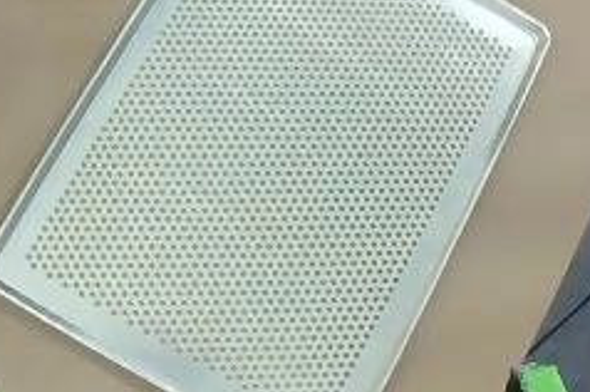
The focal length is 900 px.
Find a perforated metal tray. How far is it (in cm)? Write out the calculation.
Location: (239, 217)
Opposite edges: (102, 63), (445, 259)
Size in the image = √((445 - 102)² + (259 - 63)²) = 395 px
Physical size ≈ 30.7 cm
Distance = focal length · physical size / size in the image = 900 · 30.7 / 395 = 69.9 cm
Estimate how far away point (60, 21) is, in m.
0.698
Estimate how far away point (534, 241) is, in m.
0.695
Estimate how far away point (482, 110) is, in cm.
71.1
